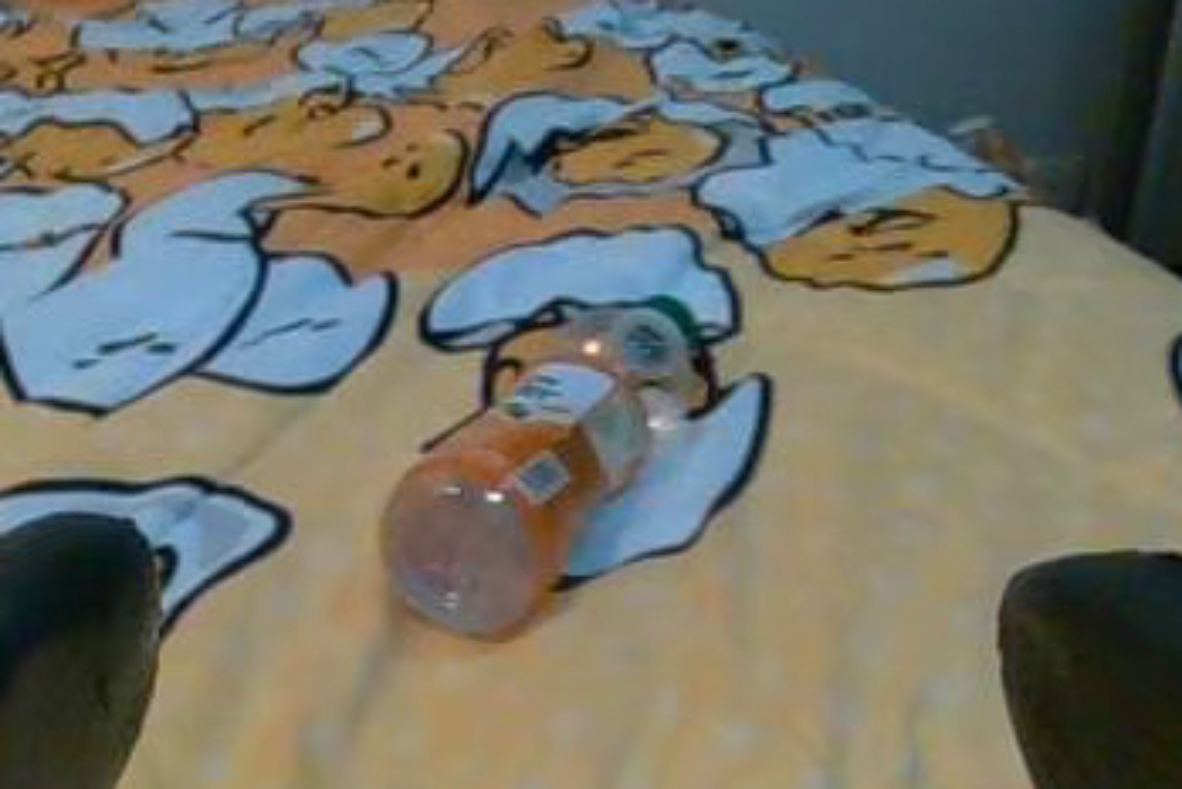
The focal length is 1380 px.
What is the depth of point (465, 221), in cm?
65.8
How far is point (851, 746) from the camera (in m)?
0.34
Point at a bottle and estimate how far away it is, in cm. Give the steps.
Location: (486, 513)
Endpoints: (485, 409), (603, 500)
Size in pixels = sqrt((603 - 485)**2 + (500 - 409)**2) = 149 px
Real size ~ 4.5 cm
Depth = focal length * real size / size in pixels = 1380 * 4.5 / 149 = 41.7 cm
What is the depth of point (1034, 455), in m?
0.45
